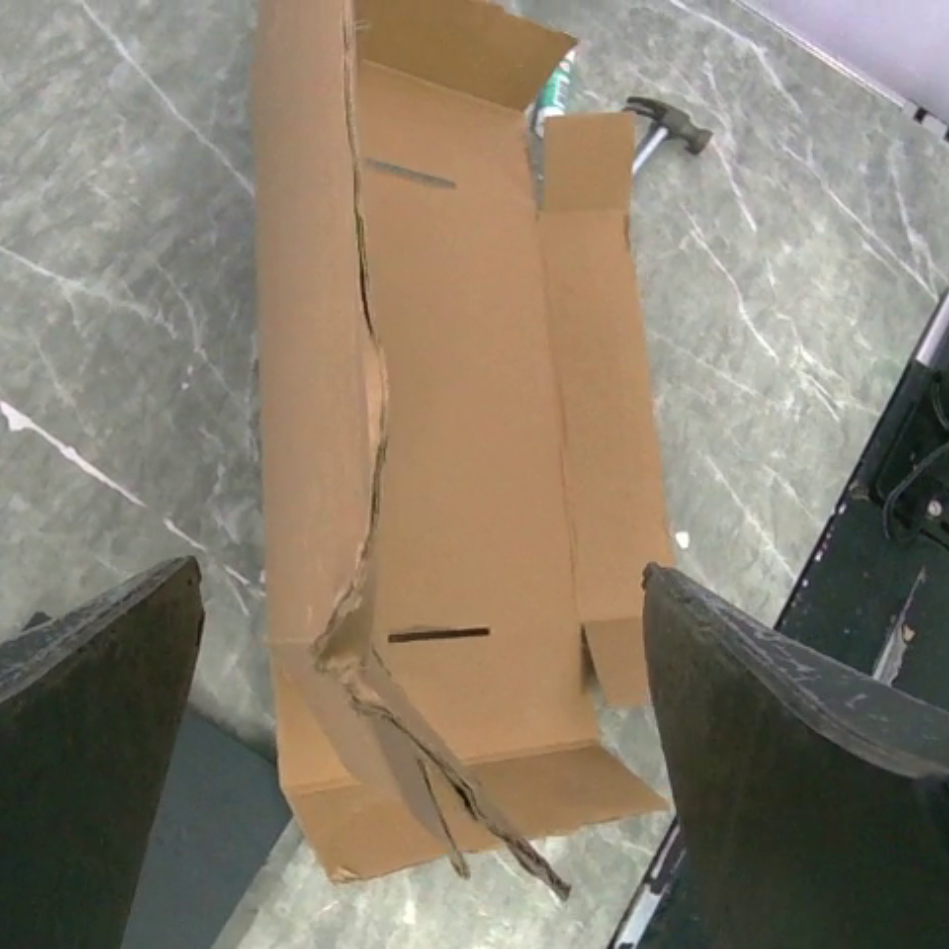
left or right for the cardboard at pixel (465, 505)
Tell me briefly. Compared with the jaws, the cardboard at pixel (465, 505) is off to the right.
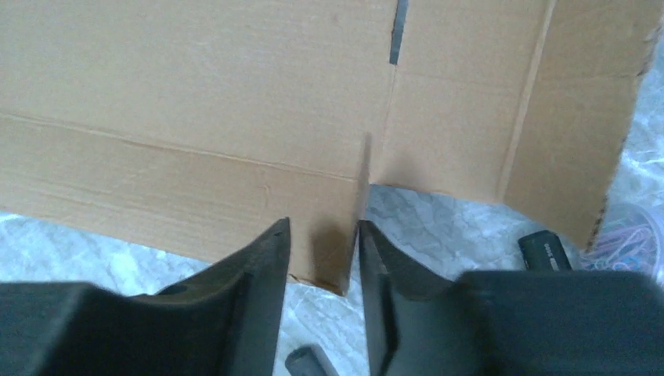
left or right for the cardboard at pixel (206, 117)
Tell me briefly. Compared with the jaws, the cardboard at pixel (206, 117) is off to the left.
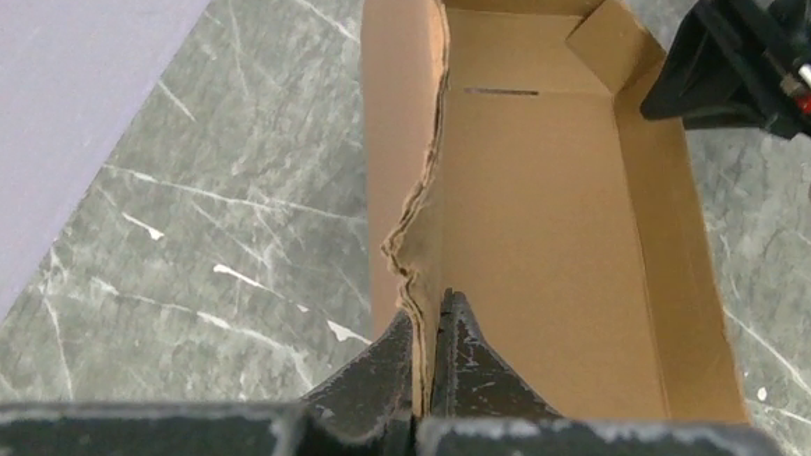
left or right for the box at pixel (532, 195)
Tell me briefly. Compared with the jaws, the box at pixel (532, 195) is off to the right.
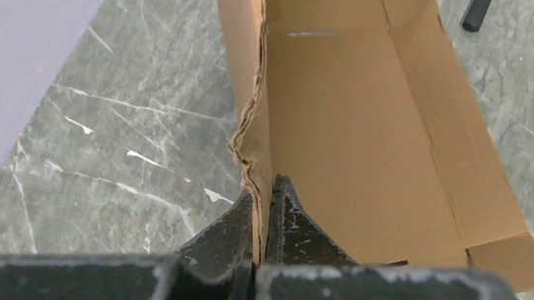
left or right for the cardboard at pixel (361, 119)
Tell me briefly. Compared with the jaws, the cardboard at pixel (361, 119) is off to the right.
